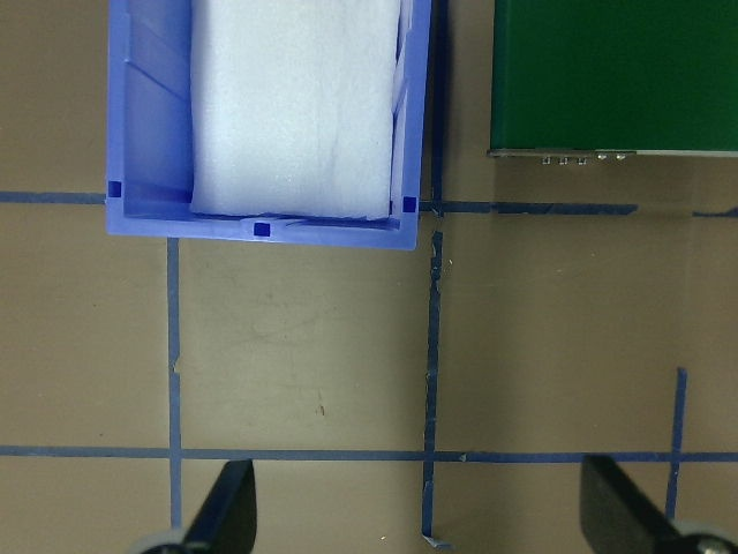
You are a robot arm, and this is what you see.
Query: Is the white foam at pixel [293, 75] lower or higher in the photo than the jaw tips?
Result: higher
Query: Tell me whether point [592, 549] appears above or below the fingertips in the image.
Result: below
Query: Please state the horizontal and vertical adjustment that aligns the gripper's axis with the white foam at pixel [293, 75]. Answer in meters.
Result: 0.080 meters left / 0.192 meters up
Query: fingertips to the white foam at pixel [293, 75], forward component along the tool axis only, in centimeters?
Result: around 30.3 centimeters
